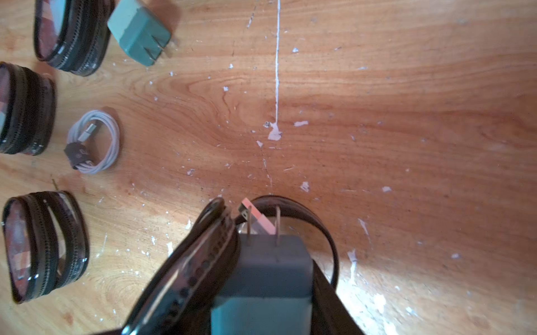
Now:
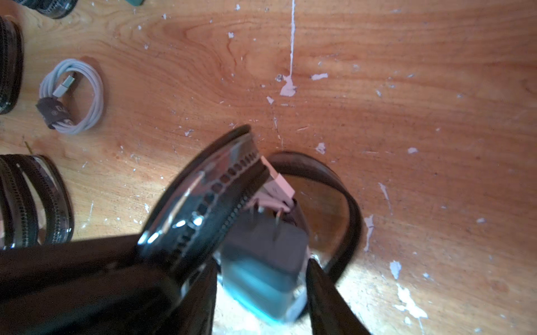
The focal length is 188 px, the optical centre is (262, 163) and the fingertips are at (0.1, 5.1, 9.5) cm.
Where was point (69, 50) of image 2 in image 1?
[93, 102]
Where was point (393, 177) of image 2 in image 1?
[371, 213]
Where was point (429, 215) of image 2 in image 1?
[407, 250]
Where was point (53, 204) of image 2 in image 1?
[72, 236]
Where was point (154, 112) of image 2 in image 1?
[161, 154]
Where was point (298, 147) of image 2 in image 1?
[285, 185]
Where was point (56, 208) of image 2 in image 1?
[75, 240]
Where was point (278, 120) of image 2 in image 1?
[267, 161]
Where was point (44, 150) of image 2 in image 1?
[68, 186]
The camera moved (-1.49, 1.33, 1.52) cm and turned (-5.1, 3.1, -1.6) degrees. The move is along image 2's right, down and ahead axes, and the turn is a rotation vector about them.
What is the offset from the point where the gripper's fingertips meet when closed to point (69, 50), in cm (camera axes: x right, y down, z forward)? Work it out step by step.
Same point in image 1: (93, 102)
Lens distortion: small, but non-square pixels can throw off triangulation
Depth by eye ≈ 18.8 cm
Right of the camera ≈ -19.4 cm
Down from the camera ≈ -10.5 cm
Offset = (right, down, depth) - fingertips = (-19.4, -10.5, 18.8) - (0.1, 5.1, 9.5) = (-19.5, -15.6, 9.3) cm
Would closing now pinch that exact spot? no
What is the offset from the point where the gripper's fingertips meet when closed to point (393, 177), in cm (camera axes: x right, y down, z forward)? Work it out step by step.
Same point in image 1: (371, 213)
Lens distortion: small
Corrected for the turn = (371, 213) rotated by (5.1, -3.1, 1.6) degrees = (355, 197)
Disparity in x = 355 - 393 = -38 px
Pixels from centre = 355 - 262 = 93 px
Depth = (focal length × move right - pixels from centre × move ahead) / disparity = (188 × (-1.49) - 93 × 1.52) / (-38) = (-280.12 - 141.36) / (-38) = -421.48 / (-38) = 11.1 cm
Right of the camera = (x - centre x) × depth / focal length = (393 - 262) × 11.1 / 188 = 7.7 cm
Down from the camera = (y - centre y) × depth / focal length = (177 - 163) × 11.1 / 188 = 0.8 cm
Offset = (right, down, depth) - fingertips = (7.7, 0.8, 11.1) - (0.1, 5.1, 9.5) = (7.6, -4.3, 1.6) cm
Would closing now pinch that exact spot? no
